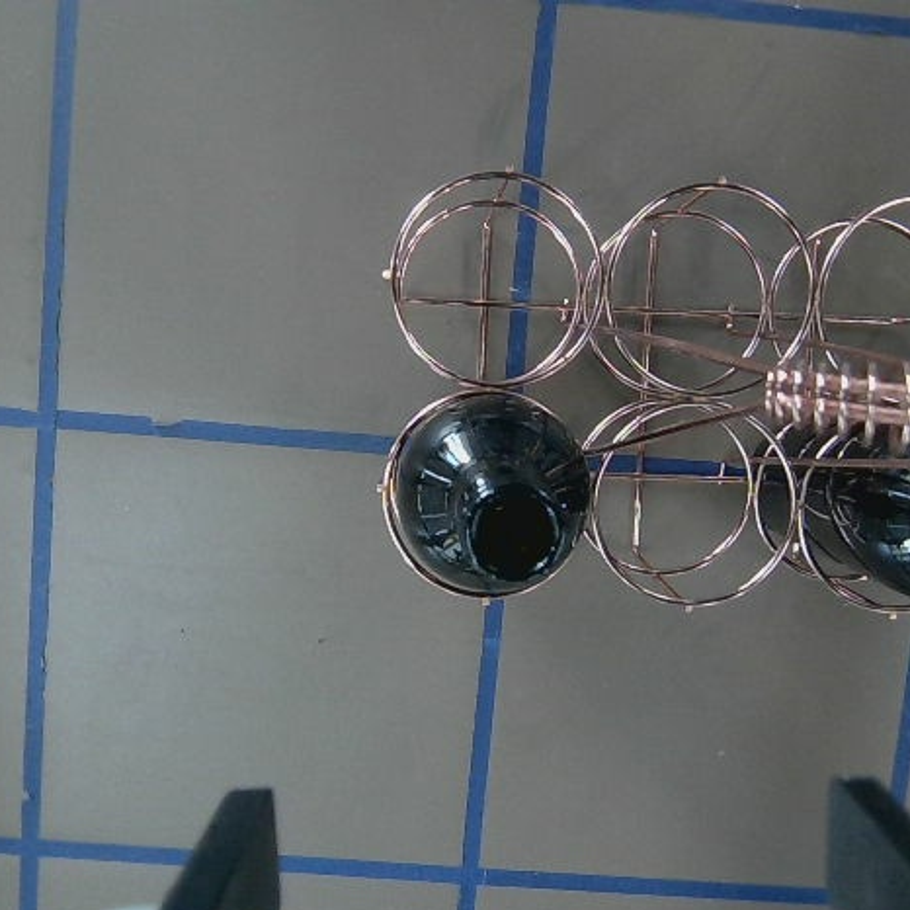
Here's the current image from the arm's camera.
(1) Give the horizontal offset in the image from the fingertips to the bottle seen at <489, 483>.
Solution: I'd say 0.010 metres to the left.
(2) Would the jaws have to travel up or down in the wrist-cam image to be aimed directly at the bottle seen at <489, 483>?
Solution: It has to go up to point at the bottle seen at <489, 483>.
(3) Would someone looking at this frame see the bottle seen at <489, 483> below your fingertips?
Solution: No.
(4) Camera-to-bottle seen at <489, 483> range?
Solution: The depth is 0.238 metres.
